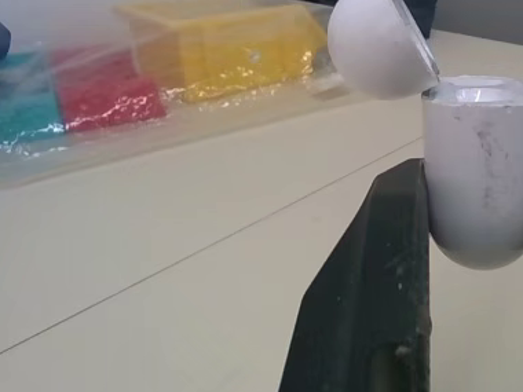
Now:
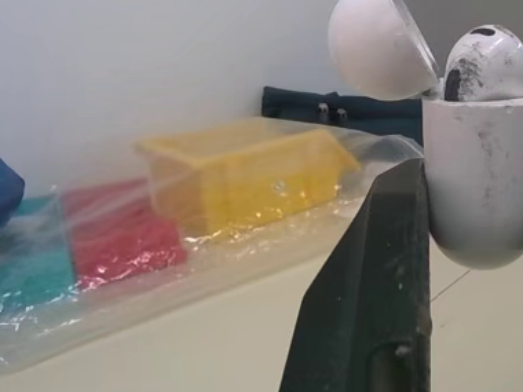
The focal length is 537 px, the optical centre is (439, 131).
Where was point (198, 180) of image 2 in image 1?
[176, 40]
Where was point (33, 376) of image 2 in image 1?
[27, 191]
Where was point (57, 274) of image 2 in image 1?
[43, 108]
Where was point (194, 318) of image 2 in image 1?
[170, 158]
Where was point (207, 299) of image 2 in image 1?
[182, 143]
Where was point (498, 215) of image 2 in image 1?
moved
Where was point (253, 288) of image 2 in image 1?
[225, 138]
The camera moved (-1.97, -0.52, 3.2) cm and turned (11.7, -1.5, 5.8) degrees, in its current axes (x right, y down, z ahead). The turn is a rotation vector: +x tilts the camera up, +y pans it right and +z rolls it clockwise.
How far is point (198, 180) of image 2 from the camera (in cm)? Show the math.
Match in image 1: (176, 40)
Lens distortion: small
Corrected for the turn = (176, 40) rotated by (-11.7, 1.5, -5.8) degrees = (193, 176)
Disparity in x = 193 − 198 = -5 px, too small to triangulate
Depth ≈ 47.4 cm
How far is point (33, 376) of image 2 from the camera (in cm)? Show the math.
Match in image 1: (27, 191)
Lens distortion: too large to triangulate
Depth ≈ 30.8 cm
